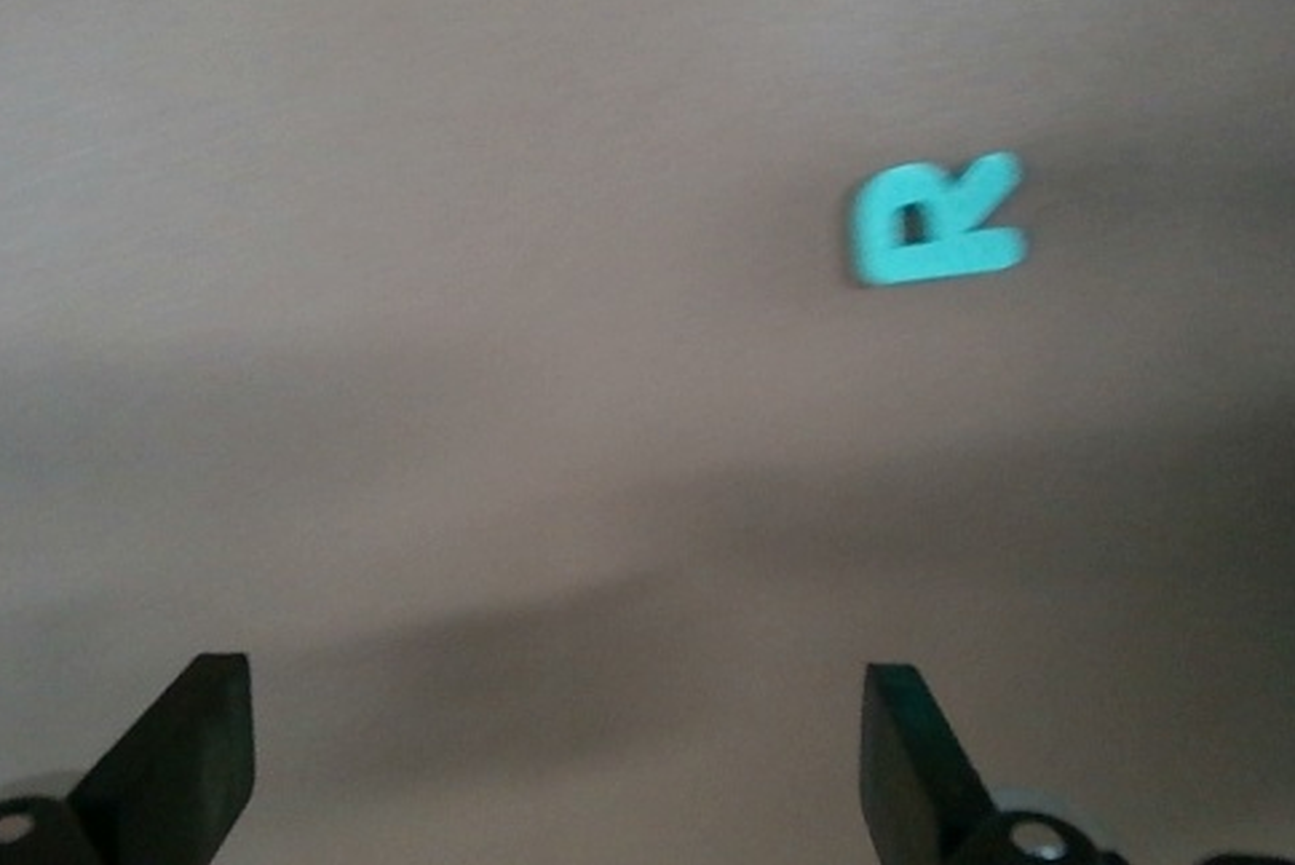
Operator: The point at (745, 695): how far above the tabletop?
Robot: 0.0 centimetres.
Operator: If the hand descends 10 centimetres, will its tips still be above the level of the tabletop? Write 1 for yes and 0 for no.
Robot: 0.
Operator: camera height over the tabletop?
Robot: 23.1 centimetres.
